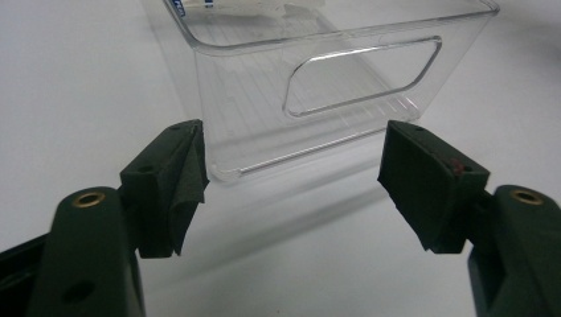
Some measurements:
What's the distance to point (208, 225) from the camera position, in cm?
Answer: 14.0 centimetres
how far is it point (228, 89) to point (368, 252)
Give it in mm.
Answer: 102 millimetres
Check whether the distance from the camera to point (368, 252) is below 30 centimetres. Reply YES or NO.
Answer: YES
